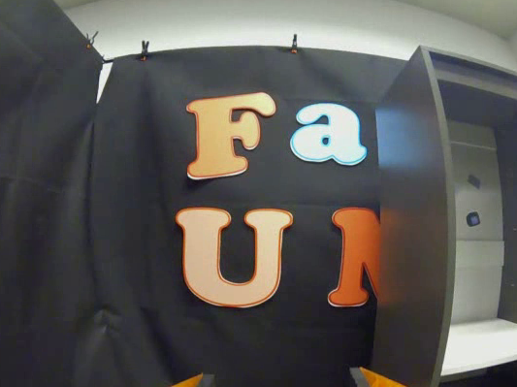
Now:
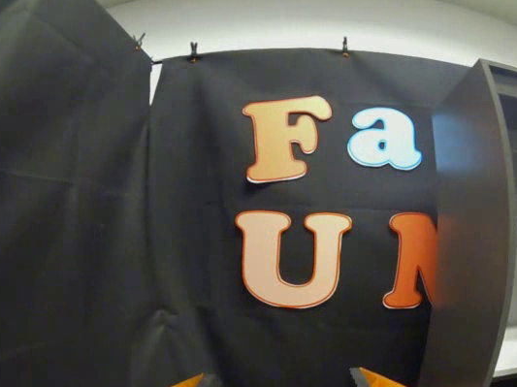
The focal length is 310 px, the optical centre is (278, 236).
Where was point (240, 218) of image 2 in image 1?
[180, 215]
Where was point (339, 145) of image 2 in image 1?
[281, 140]
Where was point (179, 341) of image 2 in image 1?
[123, 342]
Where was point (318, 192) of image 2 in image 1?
[259, 188]
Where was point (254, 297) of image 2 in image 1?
[195, 296]
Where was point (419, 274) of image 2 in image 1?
[365, 270]
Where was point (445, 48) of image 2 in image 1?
[397, 46]
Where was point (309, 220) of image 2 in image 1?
[250, 217]
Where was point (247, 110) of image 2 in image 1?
[191, 106]
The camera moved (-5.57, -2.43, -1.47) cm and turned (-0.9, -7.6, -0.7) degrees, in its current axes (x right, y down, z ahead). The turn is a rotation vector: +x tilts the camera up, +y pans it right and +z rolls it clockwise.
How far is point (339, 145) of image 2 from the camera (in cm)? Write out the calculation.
Same point in image 1: (281, 140)
Lens distortion: too large to triangulate
Depth ≈ 92.5 cm
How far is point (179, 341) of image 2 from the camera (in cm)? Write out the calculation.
Same point in image 1: (123, 342)
Lens distortion: too large to triangulate
Depth ≈ 89.6 cm
